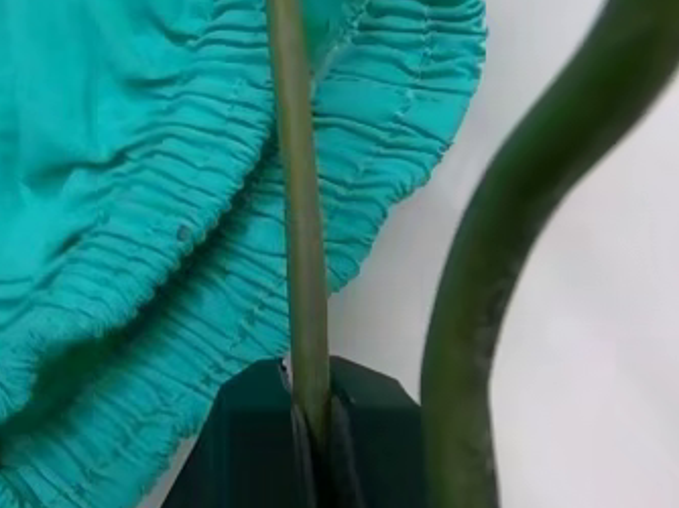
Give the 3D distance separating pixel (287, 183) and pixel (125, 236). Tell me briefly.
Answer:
Straight-line distance, pixel (287, 183) to pixel (125, 236): 3.1 centimeters.
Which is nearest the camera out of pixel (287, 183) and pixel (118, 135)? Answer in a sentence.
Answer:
Comparing how far pixel (287, 183) and pixel (118, 135) are from the camera, the nearer is pixel (287, 183).
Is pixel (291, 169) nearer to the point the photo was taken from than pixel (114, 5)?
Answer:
yes
